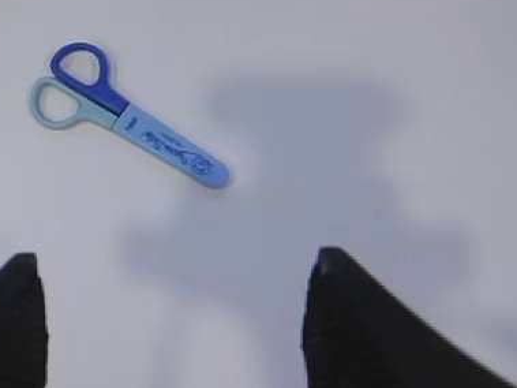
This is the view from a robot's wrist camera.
Please estimate how far the blue scissors lies ahead of the gripper tips along its pointing axis.
Answer: 24.3 cm
quick check: the blue scissors left or right of the tool tip
Answer: Left
